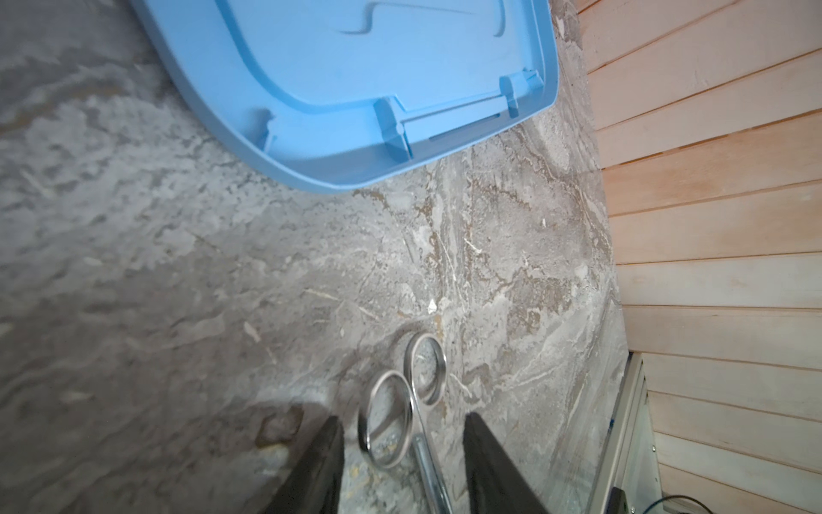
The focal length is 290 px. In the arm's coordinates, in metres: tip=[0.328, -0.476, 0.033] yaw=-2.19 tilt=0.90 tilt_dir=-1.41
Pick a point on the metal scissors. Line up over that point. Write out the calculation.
Metal scissors: at (415, 437)
Spot straight below the gripper: (371, 417)
Error right in the picture ≈ 0.024 m
Error up in the picture ≈ -0.013 m
Picture right, in the arm's axes = (cos(yaw), sin(yaw)) = (cos(-2.19), sin(-2.19)) = (-0.580, -0.814)
Picture up, in the arm's axes = (-sin(yaw), cos(yaw)) = (0.814, -0.580)
Move = error right × picture right + error up × picture up = 0.024 × (-0.580, -0.814) + (-0.013) × (0.814, -0.580) = (-0.025, -0.012) m
New position = tip + move = (0.328, -0.476) + (-0.025, -0.012) = (0.303, -0.488) m
Length of the move = √((-0.025)² + (-0.012)²) = 0.028 m
Lined up before moving (within 0.02 m)? 0.028 ≥ 0.02, so no
